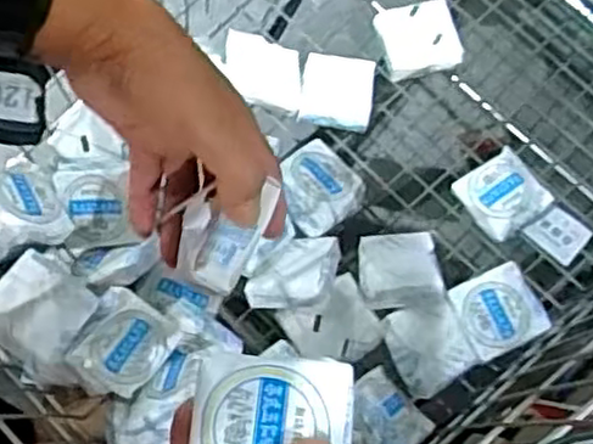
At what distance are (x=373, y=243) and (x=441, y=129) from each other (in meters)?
0.13

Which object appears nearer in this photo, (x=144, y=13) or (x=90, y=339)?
(x=144, y=13)

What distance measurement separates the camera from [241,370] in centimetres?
34.6

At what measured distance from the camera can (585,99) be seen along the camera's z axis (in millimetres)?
750

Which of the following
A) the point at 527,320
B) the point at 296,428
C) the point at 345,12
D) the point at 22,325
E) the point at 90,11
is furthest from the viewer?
the point at 345,12

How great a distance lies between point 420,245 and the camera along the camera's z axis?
666 mm

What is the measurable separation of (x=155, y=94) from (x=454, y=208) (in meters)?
0.36

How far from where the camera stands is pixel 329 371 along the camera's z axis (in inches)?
13.79

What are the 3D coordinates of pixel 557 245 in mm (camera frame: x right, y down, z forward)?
(217, 19, 692)

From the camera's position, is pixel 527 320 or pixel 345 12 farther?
pixel 345 12

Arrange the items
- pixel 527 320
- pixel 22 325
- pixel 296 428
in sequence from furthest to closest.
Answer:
pixel 527 320 → pixel 22 325 → pixel 296 428

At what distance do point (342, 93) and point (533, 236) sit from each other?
0.20 meters

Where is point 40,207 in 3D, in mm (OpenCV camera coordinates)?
(-184, -11, 605)

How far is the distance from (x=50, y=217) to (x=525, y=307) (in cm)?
36.7

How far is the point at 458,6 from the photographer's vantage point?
30.50 inches

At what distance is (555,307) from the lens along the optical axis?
0.68 m

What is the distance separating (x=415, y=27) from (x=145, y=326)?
351 mm

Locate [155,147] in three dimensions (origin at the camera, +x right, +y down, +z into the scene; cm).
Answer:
(-7.8, -4.1, 46.2)

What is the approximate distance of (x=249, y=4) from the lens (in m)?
0.76

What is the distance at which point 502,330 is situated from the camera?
64.5cm

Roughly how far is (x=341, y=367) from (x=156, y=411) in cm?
24.9

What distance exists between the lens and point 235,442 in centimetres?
33.6

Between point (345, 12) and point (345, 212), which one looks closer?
point (345, 212)
